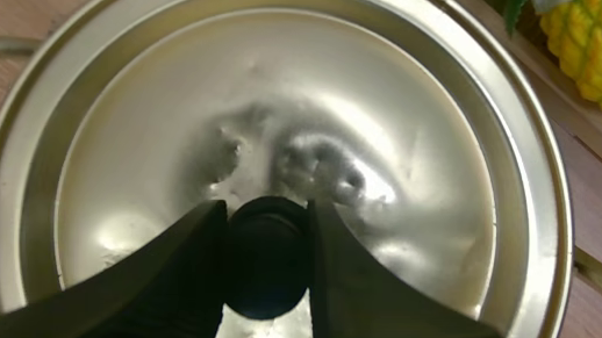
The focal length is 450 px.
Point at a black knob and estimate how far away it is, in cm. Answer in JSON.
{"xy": [270, 267], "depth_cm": 11.3}
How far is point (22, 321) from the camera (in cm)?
6.3
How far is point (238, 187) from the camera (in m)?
0.14
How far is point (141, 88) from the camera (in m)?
0.14
